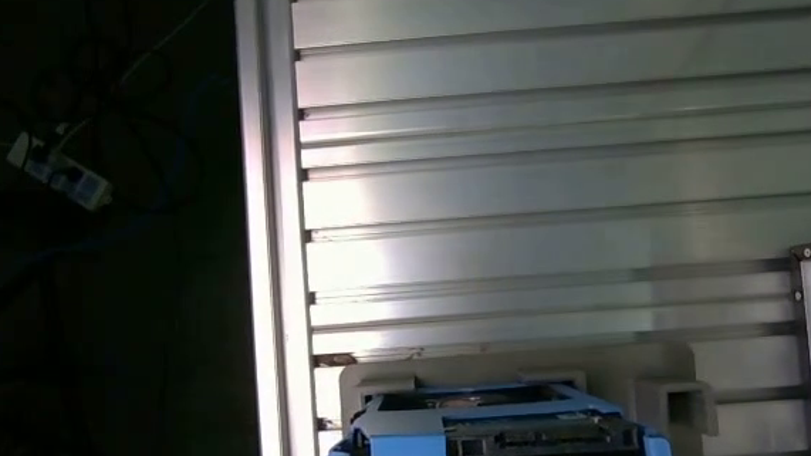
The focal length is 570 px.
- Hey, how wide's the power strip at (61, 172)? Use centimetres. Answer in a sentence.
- The width across the power strip at (61, 172) works out to 7.5 centimetres.
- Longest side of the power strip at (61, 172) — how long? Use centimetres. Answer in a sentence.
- At its longest, the power strip at (61, 172) measures roughly 24.6 centimetres.
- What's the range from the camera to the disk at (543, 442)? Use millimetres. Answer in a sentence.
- From the viewpoint of this photo, the disk at (543, 442) is 196 millimetres away.
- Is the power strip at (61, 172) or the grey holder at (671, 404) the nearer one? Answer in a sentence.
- The nearer to the camera, of the power strip at (61, 172) and the grey holder at (671, 404), is the grey holder.
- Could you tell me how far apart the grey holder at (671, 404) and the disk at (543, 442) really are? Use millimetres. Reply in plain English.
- Straight-line distance, the grey holder at (671, 404) to the disk at (543, 442): 168 millimetres.
